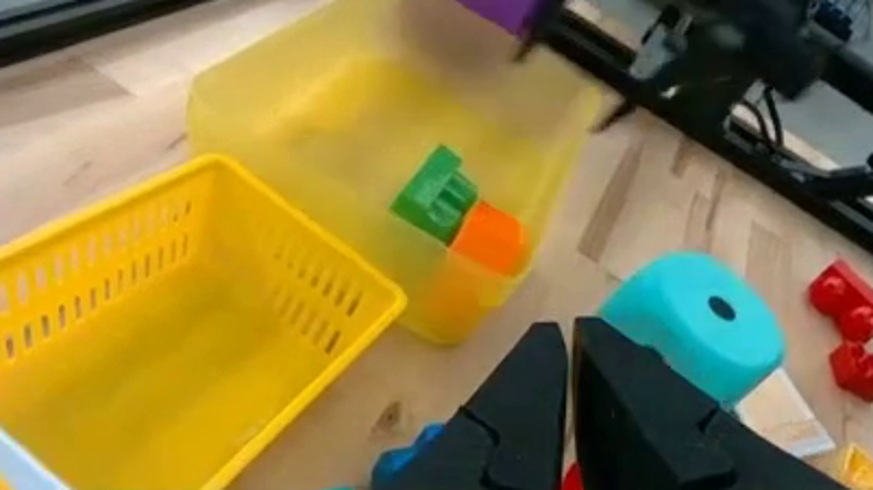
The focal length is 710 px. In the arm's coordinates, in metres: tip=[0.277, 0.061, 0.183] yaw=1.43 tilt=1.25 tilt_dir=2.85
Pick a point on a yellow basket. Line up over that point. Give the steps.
Yellow basket: pixel (127, 327)
Going straight down, the gripper lands: below the image
Offset right in the image ≈ -0.096 m
Offset up in the image ≈ 0.132 m
Image right, in the arm's axes = (cos(yaw), sin(yaw)) = (cos(1.43), sin(1.43)) = (0.140, 0.990)
Image up, in the arm's axes = (-sin(yaw), cos(yaw)) = (-0.990, 0.140)
Move = offset right × image right + offset up × image up = -0.096 × (0.140, 0.990) + 0.132 × (-0.990, 0.140) = (-0.144, -0.077) m
Goal = tip + move = (0.277, 0.061) + (-0.144, -0.077) = (0.133, -0.016) m
Distance to move = √((-0.144)² + (-0.077)²) = 0.163 m
Lined up before the move (within 0.02 m)? 0.163 ≥ 0.02, so no
